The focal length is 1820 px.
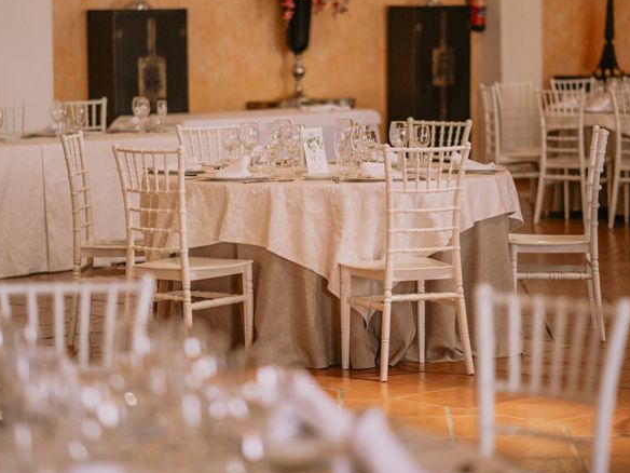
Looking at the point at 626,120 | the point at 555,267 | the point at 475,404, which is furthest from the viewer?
the point at 626,120

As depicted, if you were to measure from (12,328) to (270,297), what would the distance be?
173 inches

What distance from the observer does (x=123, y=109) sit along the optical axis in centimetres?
1462

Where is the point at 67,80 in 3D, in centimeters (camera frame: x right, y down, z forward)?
(-204, -128, 1497)

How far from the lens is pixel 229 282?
7896 millimetres

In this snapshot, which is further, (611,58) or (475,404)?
(611,58)

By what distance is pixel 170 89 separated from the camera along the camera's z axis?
15.1 m

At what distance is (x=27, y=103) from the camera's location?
1340 centimetres

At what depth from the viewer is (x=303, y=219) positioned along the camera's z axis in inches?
292

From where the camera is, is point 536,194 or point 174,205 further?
point 536,194

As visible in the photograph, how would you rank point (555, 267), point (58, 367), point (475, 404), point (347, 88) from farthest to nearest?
point (347, 88) → point (555, 267) → point (475, 404) → point (58, 367)

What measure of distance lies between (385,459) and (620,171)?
11.6 m

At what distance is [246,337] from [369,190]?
2.65 ft

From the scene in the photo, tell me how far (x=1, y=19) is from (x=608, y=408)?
10.3 metres

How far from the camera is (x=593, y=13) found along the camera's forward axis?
19.1 meters

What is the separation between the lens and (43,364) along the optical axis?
288 centimetres

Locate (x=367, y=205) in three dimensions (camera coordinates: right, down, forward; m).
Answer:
(0.21, -0.13, 7.40)

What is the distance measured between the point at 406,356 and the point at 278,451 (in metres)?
5.33

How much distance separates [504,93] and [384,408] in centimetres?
1068

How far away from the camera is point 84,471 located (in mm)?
2421

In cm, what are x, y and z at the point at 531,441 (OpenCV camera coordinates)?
(72, 68, 606)

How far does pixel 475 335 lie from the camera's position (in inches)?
308

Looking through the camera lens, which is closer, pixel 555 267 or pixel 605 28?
pixel 555 267
